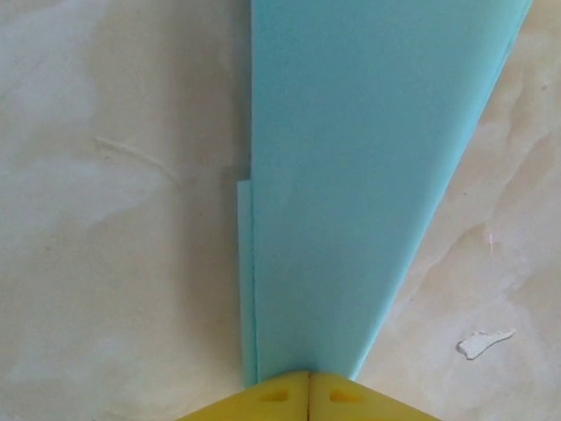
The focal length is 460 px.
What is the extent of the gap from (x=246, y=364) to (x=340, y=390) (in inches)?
0.71

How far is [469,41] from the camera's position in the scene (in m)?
0.08

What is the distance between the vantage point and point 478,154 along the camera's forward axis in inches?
3.58

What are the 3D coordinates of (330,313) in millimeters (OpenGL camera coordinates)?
(10, -20, -87)

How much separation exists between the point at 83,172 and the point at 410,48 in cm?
5.6

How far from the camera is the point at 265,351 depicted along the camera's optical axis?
0.09 m

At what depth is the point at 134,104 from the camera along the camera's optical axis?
0.07m

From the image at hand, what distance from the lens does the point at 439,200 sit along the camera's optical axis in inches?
3.55

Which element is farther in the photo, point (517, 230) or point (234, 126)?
point (517, 230)

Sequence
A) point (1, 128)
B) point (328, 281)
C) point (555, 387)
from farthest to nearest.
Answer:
point (555, 387)
point (328, 281)
point (1, 128)

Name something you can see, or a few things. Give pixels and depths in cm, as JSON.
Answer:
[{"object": "long cyan wedge", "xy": [369, 154], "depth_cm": 8.0}, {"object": "white fleck", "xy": [484, 344], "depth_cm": 10.7}]

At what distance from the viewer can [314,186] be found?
79 millimetres

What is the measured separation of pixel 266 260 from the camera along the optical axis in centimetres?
8.0

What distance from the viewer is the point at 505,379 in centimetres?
11.3

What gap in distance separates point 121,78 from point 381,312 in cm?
6.4

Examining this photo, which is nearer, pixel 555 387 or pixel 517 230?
pixel 517 230

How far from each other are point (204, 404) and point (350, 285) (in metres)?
0.04

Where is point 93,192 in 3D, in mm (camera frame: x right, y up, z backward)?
(-28, 3, -69)
